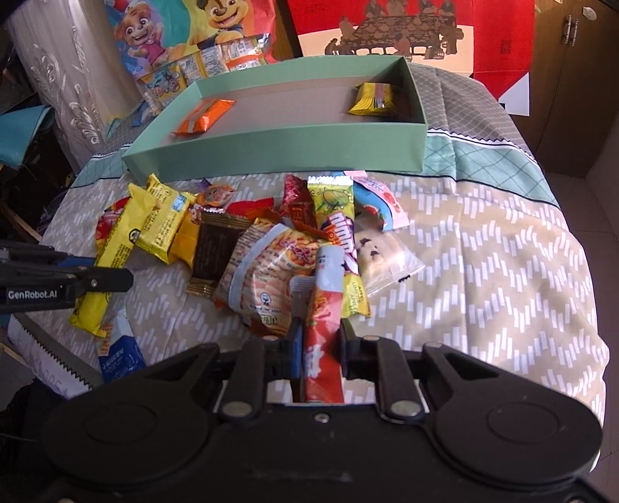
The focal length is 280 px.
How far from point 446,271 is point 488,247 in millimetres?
52

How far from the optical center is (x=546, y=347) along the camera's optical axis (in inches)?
6.53

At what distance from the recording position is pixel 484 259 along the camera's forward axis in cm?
21.8

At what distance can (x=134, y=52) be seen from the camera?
39.2 centimetres

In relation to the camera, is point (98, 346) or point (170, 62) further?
point (170, 62)

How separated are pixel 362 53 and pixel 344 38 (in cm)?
4.8

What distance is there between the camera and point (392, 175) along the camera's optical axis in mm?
288

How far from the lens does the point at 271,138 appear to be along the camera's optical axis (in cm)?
27.5

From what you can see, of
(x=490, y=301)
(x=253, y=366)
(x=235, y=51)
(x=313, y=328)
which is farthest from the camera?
(x=235, y=51)

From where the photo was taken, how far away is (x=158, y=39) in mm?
389

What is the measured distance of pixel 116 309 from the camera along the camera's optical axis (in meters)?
0.25

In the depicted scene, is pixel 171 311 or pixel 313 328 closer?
pixel 313 328

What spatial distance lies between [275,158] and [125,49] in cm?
50.2

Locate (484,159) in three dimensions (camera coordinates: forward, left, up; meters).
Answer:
(0.287, -0.195, 0.113)

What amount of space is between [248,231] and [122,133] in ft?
1.89

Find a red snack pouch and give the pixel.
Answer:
[323,348]

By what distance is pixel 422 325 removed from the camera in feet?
0.65

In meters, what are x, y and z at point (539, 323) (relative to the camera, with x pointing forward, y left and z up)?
(0.179, -0.178, -0.055)

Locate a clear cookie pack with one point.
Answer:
(383, 255)
